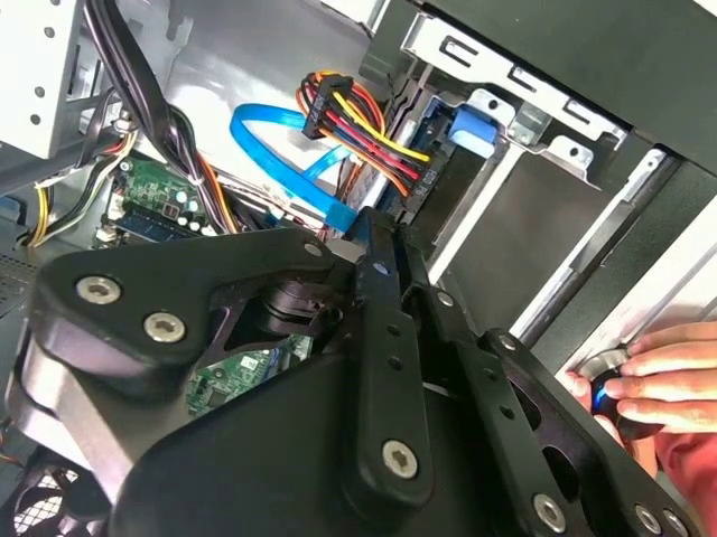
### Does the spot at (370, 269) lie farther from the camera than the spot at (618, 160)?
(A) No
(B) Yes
A

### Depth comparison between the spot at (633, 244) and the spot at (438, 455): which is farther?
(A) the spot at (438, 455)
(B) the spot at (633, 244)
B

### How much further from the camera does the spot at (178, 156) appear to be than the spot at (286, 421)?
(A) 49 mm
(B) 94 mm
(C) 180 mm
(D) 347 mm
C

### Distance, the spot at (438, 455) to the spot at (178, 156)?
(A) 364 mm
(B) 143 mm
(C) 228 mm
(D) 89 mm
C

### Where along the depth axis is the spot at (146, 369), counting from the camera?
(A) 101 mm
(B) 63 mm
B

